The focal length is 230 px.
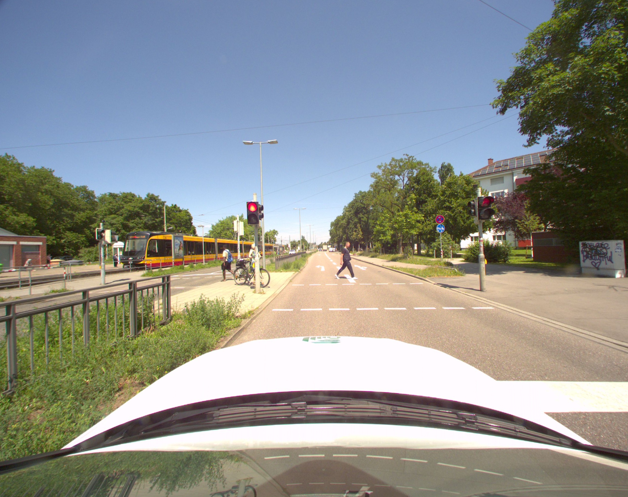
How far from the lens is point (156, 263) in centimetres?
2064

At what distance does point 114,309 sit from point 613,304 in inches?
398

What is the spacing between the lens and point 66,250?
194 ft

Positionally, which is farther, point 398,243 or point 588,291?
point 398,243

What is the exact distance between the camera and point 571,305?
217 inches

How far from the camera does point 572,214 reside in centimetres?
1179

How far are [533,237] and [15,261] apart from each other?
44970mm

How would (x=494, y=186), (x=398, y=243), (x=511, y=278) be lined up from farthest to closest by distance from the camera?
(x=494, y=186), (x=398, y=243), (x=511, y=278)

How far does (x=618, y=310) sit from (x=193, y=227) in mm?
84914

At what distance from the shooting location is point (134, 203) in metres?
51.8

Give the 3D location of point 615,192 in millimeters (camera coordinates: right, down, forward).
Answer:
(13015, -2370, 10290)

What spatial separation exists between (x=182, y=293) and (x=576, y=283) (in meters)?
13.1

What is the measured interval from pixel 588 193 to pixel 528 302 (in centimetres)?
885

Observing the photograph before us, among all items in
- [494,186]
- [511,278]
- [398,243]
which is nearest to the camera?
[511,278]

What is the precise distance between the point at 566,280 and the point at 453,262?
10.3 meters

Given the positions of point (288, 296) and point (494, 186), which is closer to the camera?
point (288, 296)

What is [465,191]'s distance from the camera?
29423 millimetres

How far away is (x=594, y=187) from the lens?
10.5 m

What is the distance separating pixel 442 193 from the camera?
30.3 m

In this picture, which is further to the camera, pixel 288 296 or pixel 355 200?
pixel 355 200

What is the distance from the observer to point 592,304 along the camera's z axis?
5459 millimetres

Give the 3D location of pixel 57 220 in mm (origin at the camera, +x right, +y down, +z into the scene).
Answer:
(-67081, -6798, 60415)

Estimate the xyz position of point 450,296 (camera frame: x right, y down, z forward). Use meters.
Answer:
(4.00, 1.47, 7.12)
